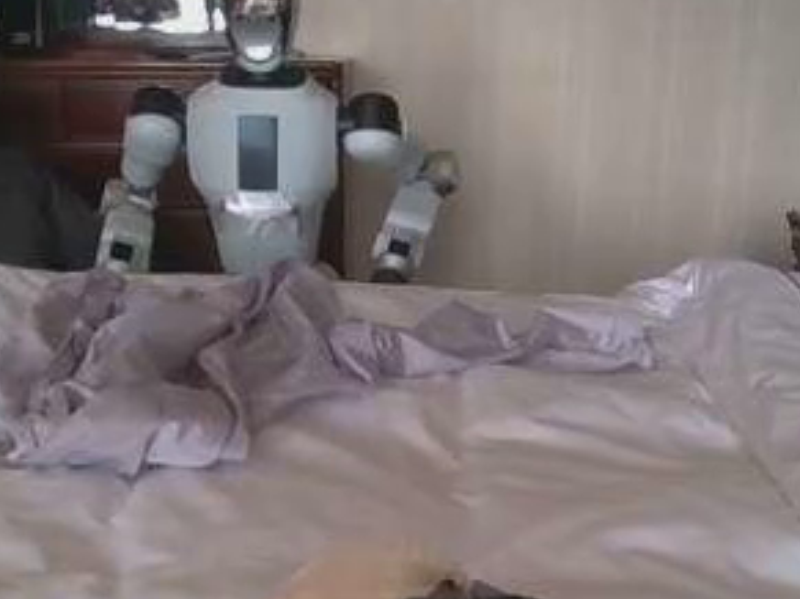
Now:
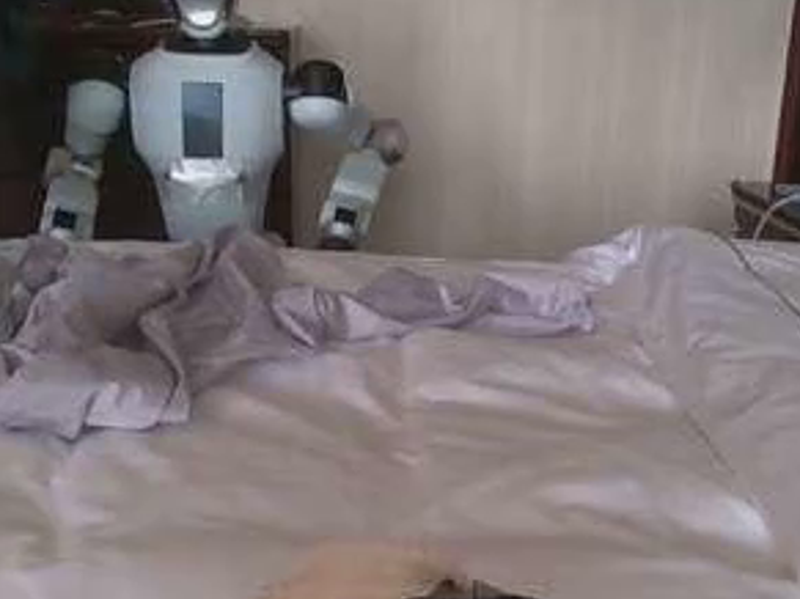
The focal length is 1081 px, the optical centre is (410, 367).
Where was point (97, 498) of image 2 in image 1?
[158, 538]
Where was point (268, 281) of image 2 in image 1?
[324, 315]
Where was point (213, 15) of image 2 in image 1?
[269, 49]
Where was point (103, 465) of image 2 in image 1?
[163, 504]
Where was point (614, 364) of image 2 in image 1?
[675, 402]
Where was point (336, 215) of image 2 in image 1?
[390, 247]
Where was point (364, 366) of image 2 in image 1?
[422, 404]
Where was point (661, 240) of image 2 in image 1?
[720, 274]
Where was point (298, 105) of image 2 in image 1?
[352, 138]
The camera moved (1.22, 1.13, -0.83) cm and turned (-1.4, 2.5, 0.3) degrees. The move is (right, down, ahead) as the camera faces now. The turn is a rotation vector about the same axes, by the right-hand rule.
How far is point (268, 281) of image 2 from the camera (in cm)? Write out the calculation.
Match in image 1: (324, 315)
Lens distortion: small
Corrected for the turn = (324, 315) rotated by (1.4, -2.5, -0.3) degrees = (276, 289)
Disparity in x = 276 - 268 = 8 px, too small to triangulate
Depth ~ 128.7 cm
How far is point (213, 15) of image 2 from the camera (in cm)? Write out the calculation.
Match in image 1: (269, 49)
Lens distortion: small
Corrected for the turn = (269, 49) rotated by (1.4, -2.5, -0.3) degrees = (218, 19)
Disparity in x = 218 - 213 = 5 px, too small to triangulate
Depth ~ 189.7 cm
